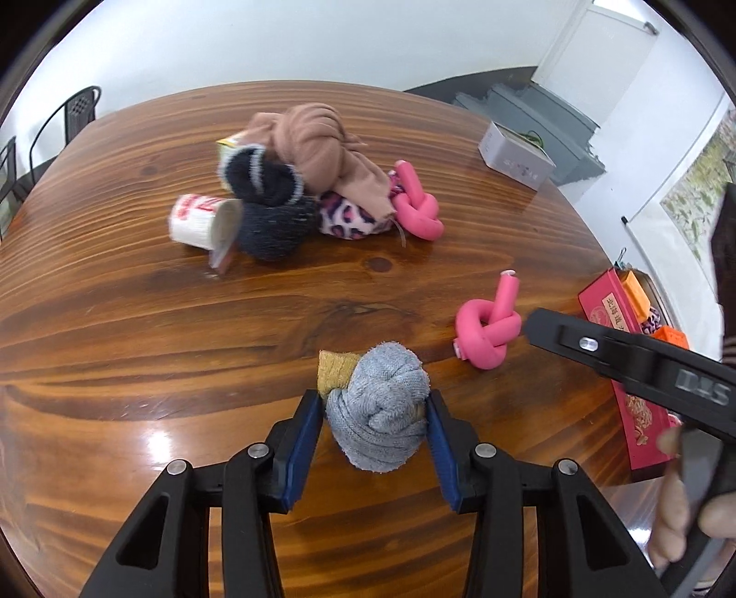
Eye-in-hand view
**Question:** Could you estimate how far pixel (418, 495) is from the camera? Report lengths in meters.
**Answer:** 0.137 m.

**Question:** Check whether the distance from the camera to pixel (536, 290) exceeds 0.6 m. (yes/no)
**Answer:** No.

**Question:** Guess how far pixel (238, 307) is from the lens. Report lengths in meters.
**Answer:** 0.165 m.

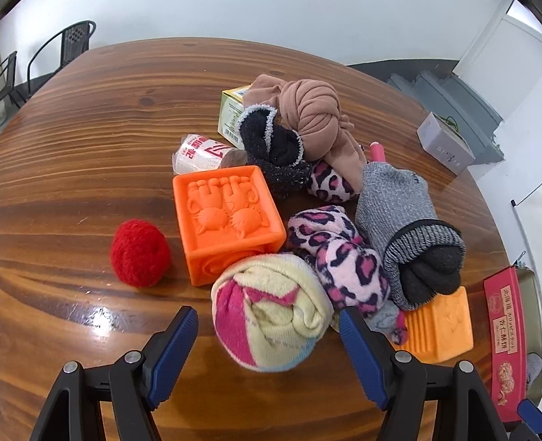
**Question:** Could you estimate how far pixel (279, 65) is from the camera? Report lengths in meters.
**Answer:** 0.385 m.

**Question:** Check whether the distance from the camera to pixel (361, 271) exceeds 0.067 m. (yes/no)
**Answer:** Yes.

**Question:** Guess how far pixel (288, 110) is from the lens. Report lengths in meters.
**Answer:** 0.165 m.

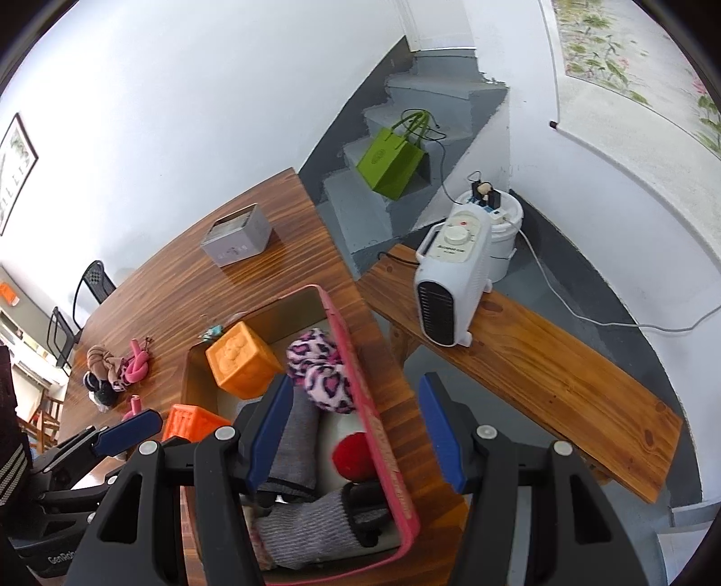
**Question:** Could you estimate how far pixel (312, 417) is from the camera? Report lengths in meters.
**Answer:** 0.221 m.

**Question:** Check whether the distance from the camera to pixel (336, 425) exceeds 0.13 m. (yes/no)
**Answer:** Yes.

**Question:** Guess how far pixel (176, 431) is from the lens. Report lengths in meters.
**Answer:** 0.176 m.

